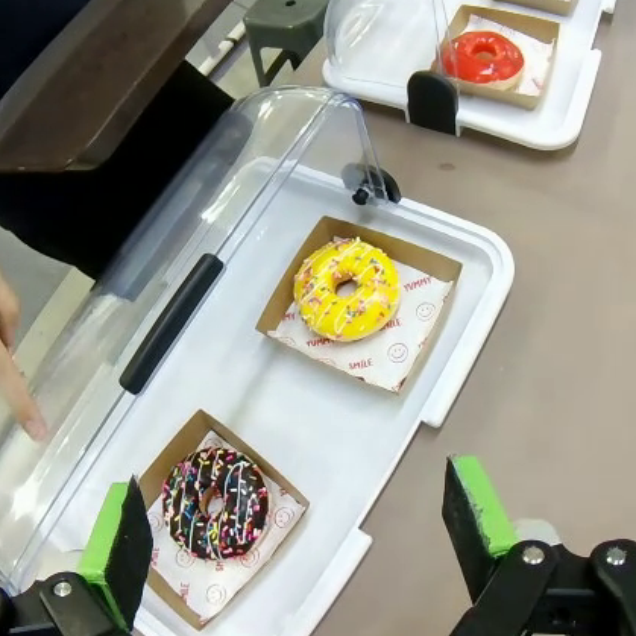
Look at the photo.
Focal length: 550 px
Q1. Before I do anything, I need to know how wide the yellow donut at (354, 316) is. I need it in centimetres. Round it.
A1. The yellow donut at (354, 316): about 9 centimetres.

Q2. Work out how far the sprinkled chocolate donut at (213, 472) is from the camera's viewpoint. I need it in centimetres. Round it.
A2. I'd say 42 centimetres.

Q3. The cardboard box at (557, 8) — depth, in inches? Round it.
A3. Around 22 inches.

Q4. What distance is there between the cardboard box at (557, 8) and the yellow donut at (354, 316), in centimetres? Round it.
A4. I'd say 50 centimetres.

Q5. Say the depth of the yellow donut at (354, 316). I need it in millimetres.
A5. 457 millimetres from the camera.

